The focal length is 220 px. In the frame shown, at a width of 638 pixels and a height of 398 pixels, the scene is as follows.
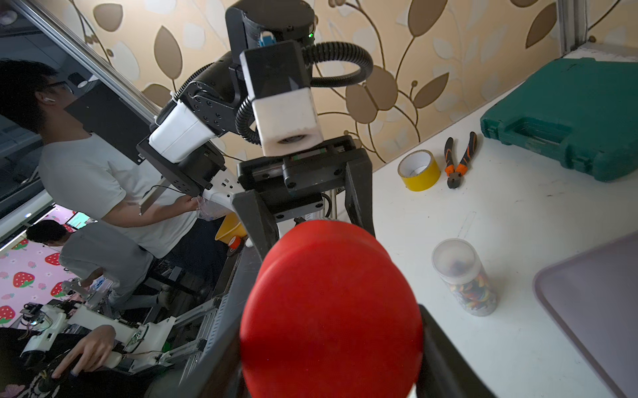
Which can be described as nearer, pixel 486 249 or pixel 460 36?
pixel 486 249

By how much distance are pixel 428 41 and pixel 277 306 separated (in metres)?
0.70

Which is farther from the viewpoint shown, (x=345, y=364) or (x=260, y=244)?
(x=260, y=244)

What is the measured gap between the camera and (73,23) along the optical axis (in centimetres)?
57.7

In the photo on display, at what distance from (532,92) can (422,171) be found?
0.24m

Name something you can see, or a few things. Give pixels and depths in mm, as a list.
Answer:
- yellow tape roll (419,169): 571 mm
- green tool case (569,117): 368 mm

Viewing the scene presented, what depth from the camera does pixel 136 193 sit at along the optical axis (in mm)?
986

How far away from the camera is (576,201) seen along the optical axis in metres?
0.34

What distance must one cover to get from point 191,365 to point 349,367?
87.2 centimetres

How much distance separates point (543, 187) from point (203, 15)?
806 millimetres

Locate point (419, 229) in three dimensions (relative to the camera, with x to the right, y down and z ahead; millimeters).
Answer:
(205, 70, 482)

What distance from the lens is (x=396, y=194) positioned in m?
0.59

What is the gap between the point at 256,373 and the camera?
0.237 feet

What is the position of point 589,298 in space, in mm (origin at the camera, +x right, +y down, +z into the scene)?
(323, 119, 271)

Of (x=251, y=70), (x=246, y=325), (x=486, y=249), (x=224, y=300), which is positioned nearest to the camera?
(x=246, y=325)

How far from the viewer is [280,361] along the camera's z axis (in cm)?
7.2

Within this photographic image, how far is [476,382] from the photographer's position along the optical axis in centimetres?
6.1

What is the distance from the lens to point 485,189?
17.40 inches
